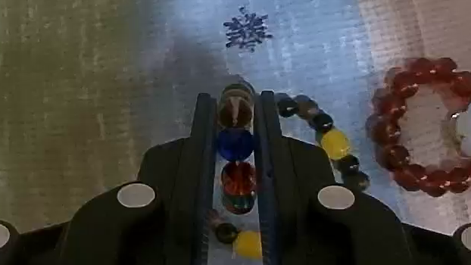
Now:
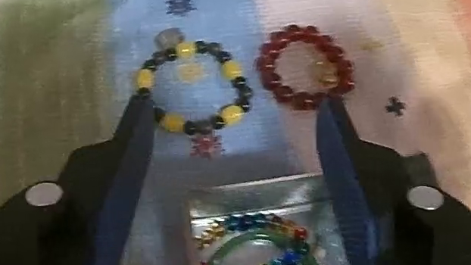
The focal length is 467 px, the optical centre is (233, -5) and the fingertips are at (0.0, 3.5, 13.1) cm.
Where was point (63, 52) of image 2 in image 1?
[67, 131]
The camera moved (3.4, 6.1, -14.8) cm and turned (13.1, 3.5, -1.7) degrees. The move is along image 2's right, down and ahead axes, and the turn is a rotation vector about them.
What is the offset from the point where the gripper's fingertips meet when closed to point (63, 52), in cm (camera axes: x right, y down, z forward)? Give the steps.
In image 1: (67, 131)
Lens distortion: large, but it mostly cancels out here
Corrected for the turn = (67, 131) rotated by (-13.1, -3.5, 1.7) degrees = (9, 257)
Shift in y = 257 - 52 = 205 px
Pixels from centre = 257 - (-5) = 262 px
Depth = (focal length · move down - pixels from centre · move ahead) / shift = (467 · 6.1 - 262 · (-14.8)) / 205 = (2848.7 - (-3877.6)) / 205 = 6726.3 / 205 = 32.8 cm
Right of the camera ≈ -12.7 cm
Down from the camera ≈ 4.2 cm
Offset = (right, down, depth) - fingertips = (-12.7, 4.2, 32.8) - (0.0, 3.5, 13.1) = (-12.7, 0.7, 19.7) cm
Between the fingers? no
